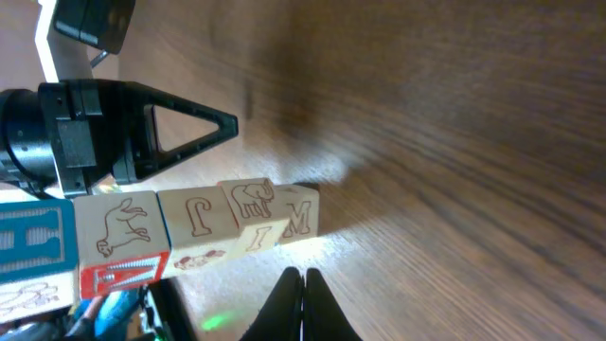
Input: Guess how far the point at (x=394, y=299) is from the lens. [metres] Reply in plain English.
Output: 0.150 m.
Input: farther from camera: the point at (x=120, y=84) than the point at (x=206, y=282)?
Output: No
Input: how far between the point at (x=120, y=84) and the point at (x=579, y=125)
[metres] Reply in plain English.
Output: Somewhere around 0.225 m.
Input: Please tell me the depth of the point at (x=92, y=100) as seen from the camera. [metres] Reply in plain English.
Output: Depth: 0.167 m.
